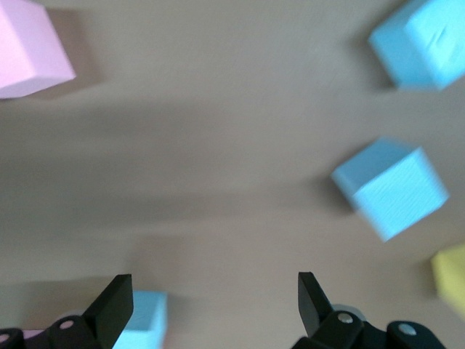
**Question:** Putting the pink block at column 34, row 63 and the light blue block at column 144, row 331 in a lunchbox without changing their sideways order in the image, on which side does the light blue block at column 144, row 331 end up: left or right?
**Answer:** Right.

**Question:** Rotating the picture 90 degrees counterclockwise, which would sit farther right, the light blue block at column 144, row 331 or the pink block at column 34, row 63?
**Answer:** The light blue block.

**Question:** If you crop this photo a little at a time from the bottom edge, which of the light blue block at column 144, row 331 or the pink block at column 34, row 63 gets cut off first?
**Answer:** The light blue block.

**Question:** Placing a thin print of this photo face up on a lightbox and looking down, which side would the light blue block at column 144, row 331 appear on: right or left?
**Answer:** Left.

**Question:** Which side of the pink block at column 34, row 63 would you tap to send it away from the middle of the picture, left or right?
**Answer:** Right.

